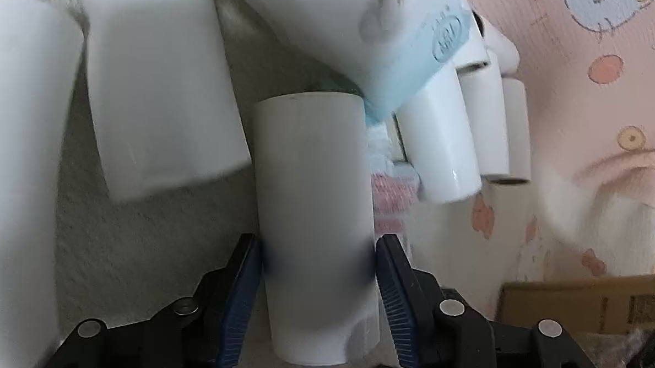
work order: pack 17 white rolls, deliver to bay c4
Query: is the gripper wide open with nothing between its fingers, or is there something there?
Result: there's a white cylinder between its fingers.
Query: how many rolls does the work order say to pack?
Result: 17 rolls
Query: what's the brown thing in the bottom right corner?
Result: looks like a cardboard box
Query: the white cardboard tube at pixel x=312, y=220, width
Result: The real width of the white cardboard tube at pixel x=312, y=220 is roughly 4.1 cm.
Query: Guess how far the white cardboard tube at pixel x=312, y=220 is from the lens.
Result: The range from the camera to the white cardboard tube at pixel x=312, y=220 is 10.9 cm.
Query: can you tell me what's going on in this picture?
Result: a gripper with two dark fingers is closed around or lined up on a white cylinder. more white cylinders lie around it on a grey surface, along with a white and light blue package. on the right there's a pale pink patterned fabric and part of a brown cardboard box.
